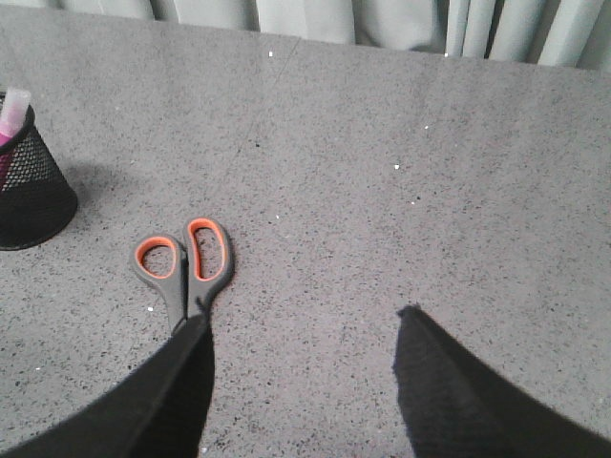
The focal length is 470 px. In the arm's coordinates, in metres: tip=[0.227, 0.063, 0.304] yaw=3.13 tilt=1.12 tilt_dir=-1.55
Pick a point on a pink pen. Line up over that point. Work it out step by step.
Pink pen: at (15, 104)
Going straight down, the gripper lands: below the image
Offset right in the image ~ -0.225 m
Offset up in the image ~ 0.257 m
Image right, in the arm's axes = (cos(yaw), sin(yaw)) = (cos(3.13), sin(3.13)) = (-1.000, 0.012)
Image up, in the arm's axes = (-sin(yaw), cos(yaw)) = (-0.012, -1.000)
Move = offset right * image right + offset up * image up = -0.225 * (-1.000, 0.012) + 0.257 * (-0.012, -1.000) = (0.222, -0.260) m
New position = tip + move = (0.227, 0.063) + (0.222, -0.260) = (0.449, -0.197) m
Length of the move = sqrt(0.222**2 + (-0.260)**2) = 0.342 m
Already lined up (within 0.02 m)? 0.342 >= 0.02, so no
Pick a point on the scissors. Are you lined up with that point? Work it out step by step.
Scissors: at (187, 293)
Going straight down, the gripper lands: below the image
Offset right in the image ~ -0.104 m
Offset up in the image ~ 0.147 m
Image right, in the arm's axes = (cos(yaw), sin(yaw)) = (cos(3.13), sin(3.13)) = (-1.000, 0.012)
Image up, in the arm's axes = (-sin(yaw), cos(yaw)) = (-0.012, -1.000)
Move = offset right * image right + offset up * image up = -0.104 * (-1.000, 0.012) + 0.147 * (-0.012, -1.000) = (0.102, -0.148) m
New position = tip + move = (0.227, 0.063) + (0.102, -0.148) = (0.329, -0.085) m
Length of the move = sqrt(0.102**2 + (-0.148)**2) = 0.180 m
Lined up (within 0.02 m)? 0.180 >= 0.02, so no
